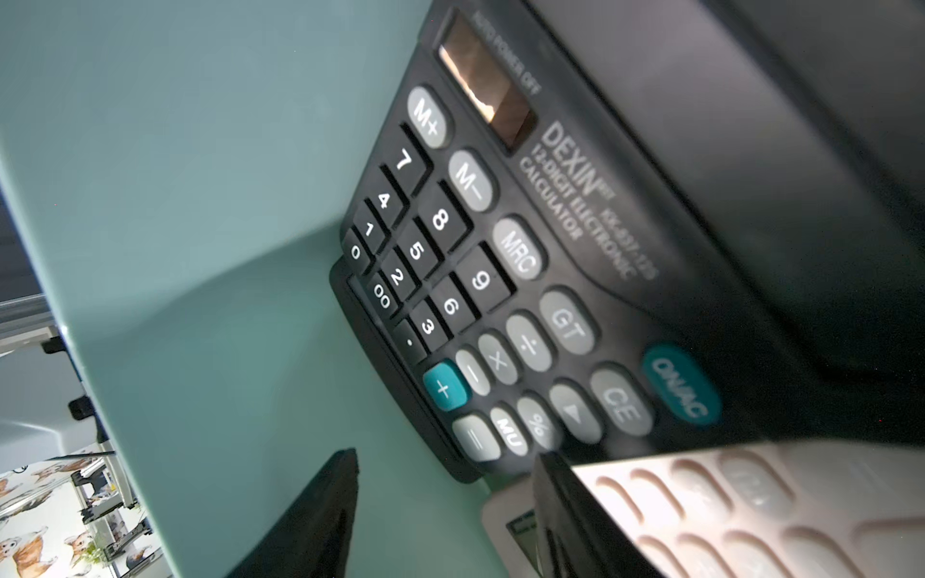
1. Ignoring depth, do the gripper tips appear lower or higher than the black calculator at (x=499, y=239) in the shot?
Lower
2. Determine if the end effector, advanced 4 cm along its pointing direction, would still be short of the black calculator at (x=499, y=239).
No
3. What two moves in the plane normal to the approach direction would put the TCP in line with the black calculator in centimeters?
Right: 1.2 cm; up: 6.0 cm
